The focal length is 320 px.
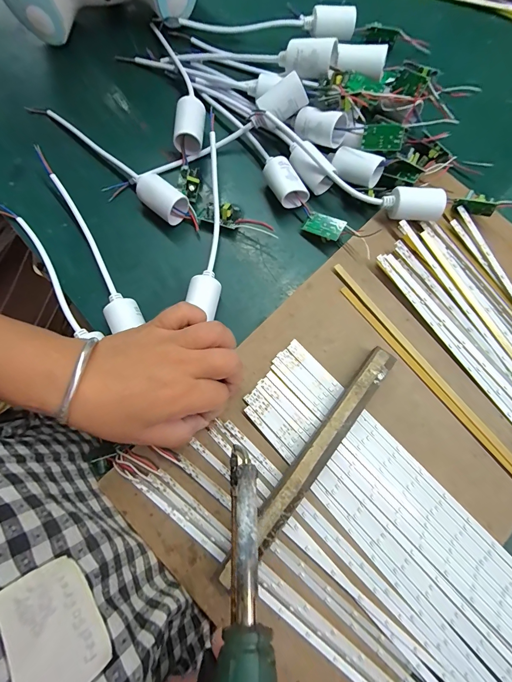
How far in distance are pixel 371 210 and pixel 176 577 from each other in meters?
0.363

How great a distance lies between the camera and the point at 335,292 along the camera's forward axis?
11.70 inches

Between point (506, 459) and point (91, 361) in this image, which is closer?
point (91, 361)

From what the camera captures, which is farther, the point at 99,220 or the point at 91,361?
the point at 99,220

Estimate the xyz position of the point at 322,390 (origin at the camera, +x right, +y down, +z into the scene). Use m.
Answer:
(0.057, 0.043, 0.279)

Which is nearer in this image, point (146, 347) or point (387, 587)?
point (146, 347)

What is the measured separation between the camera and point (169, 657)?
22.7 cm

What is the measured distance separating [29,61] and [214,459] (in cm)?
46.2

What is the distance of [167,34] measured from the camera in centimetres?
35.6

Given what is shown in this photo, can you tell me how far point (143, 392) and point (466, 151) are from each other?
0.386 meters

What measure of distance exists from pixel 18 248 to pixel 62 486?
113.1cm

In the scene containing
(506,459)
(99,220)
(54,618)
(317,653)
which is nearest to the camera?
(54,618)

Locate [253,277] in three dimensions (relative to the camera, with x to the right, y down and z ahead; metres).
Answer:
(-0.003, -0.060, 0.306)

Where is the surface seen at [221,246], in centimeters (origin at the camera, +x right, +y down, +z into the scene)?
(-3.3, -9.1, 31.0)

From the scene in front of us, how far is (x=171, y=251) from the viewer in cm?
31.3

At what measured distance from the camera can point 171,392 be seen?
21.3 centimetres

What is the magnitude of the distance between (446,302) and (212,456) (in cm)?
24.6

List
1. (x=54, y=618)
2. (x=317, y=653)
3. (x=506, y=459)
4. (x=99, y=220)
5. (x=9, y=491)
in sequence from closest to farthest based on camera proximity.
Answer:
(x=54, y=618), (x=9, y=491), (x=317, y=653), (x=506, y=459), (x=99, y=220)

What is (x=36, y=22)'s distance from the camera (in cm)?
33.3

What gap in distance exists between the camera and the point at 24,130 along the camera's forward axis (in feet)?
1.110

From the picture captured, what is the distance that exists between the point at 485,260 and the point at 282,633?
35.7cm

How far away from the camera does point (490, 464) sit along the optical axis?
26.8cm

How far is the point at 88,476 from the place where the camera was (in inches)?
10.19
